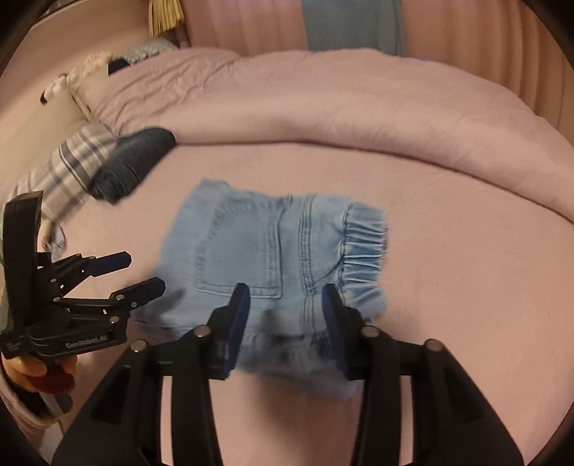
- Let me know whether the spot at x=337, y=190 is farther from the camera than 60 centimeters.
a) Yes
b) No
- b) No
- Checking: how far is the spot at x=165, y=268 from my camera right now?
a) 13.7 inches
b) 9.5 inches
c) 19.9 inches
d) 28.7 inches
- b) 9.5 inches
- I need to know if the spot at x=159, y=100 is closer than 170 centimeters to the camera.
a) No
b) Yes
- b) Yes
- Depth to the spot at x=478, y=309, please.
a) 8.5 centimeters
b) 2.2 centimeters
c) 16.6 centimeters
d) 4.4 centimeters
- c) 16.6 centimeters
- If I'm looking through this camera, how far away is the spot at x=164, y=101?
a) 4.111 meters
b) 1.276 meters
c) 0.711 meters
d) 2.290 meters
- c) 0.711 meters
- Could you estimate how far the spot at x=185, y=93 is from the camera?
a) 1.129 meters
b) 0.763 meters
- b) 0.763 meters
